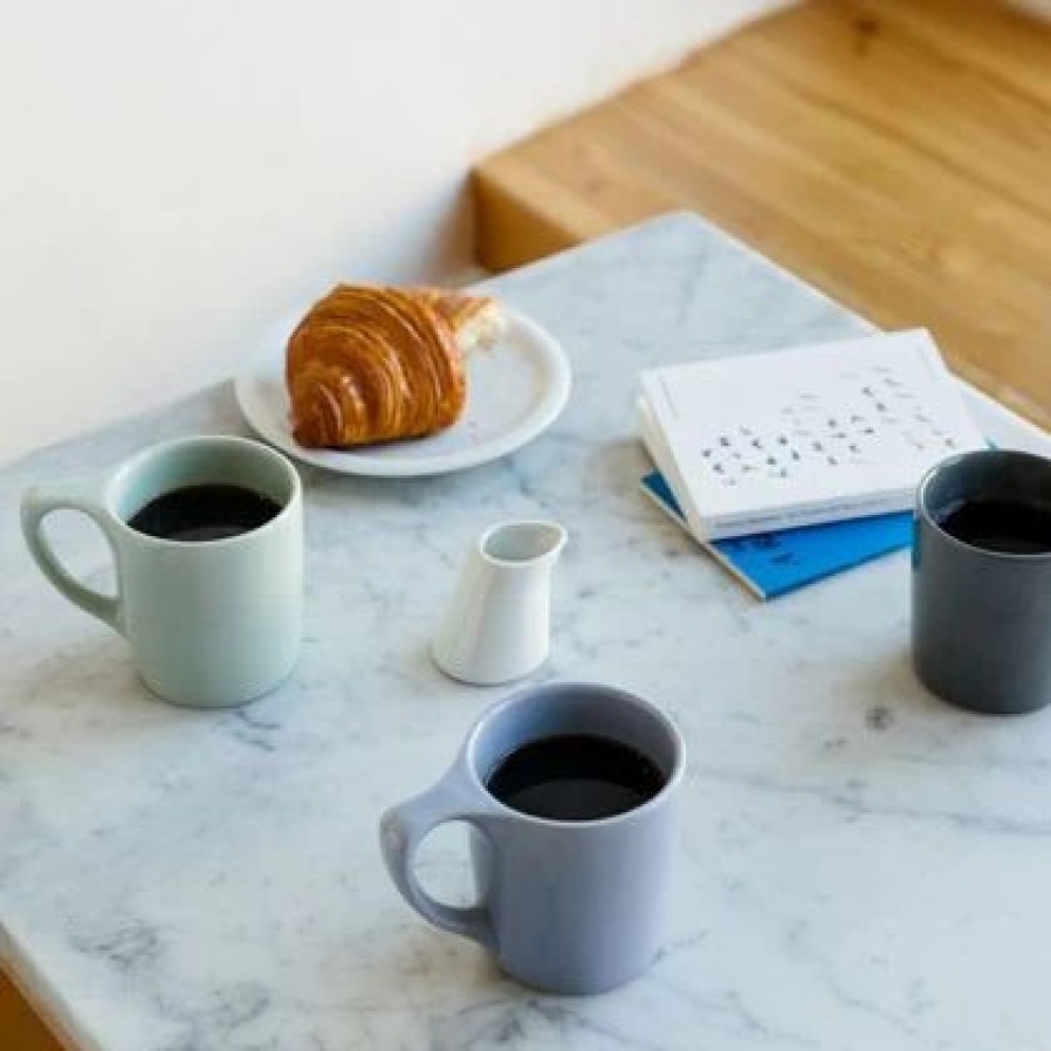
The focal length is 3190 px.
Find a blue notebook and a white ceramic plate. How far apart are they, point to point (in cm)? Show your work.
Blue notebook: pixel (795, 545), depth ~ 153.2 cm
White ceramic plate: pixel (475, 439), depth ~ 159.8 cm
Gap across the image ~ 16.3 cm
Depth gap = 159.8 - 153.2 = 6.6 cm
Total distance = sqrt(gap across the image**2 + depth gap**2) = sqrt(16.3**2 + 6.6**2) = 17.6 cm
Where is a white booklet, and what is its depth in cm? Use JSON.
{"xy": [805, 432], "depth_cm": 158.2}
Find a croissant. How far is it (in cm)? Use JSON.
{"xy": [384, 362], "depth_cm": 155.8}
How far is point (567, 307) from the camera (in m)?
1.721
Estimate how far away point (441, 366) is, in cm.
156.8
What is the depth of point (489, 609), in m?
1.432
